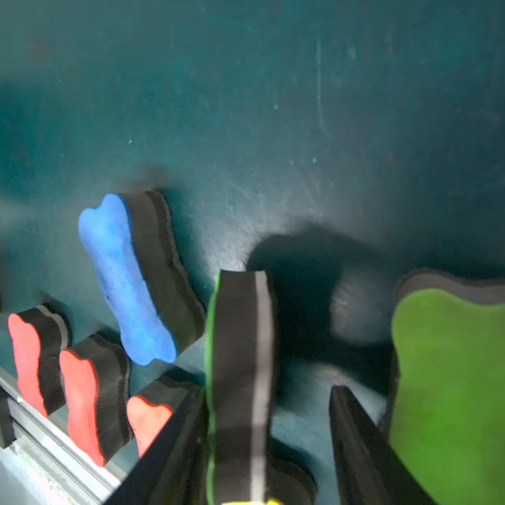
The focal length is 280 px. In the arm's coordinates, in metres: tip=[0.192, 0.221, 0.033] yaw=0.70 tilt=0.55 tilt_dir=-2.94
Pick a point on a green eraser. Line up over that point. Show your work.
Green eraser: pixel (237, 349)
Going straight down, the gripper lands at: (272, 411)
Gap right in the picture ≈ -0.008 m
Gap up in the picture ≈ 0.023 m
Picture right, in the arm's axes = (cos(yaw), sin(yaw)) = (cos(0.70), sin(0.70)) = (0.765, 0.644)
Picture up, in the arm's axes = (-sin(yaw), cos(yaw)) = (-0.644, 0.765)
Move = gap right * picture right + gap up * picture up = -0.008 * (0.765, 0.644) + 0.023 * (-0.644, 0.765) = (-0.021, 0.012) m
New position = tip + move = (0.192, 0.221) + (-0.021, 0.012) = (0.171, 0.233) m
Distance to move = sqrt((-0.021)^2 + 0.012^2) = 0.024 m
Lined up already (within 0.02 m)? 0.024 >= 0.02, so no
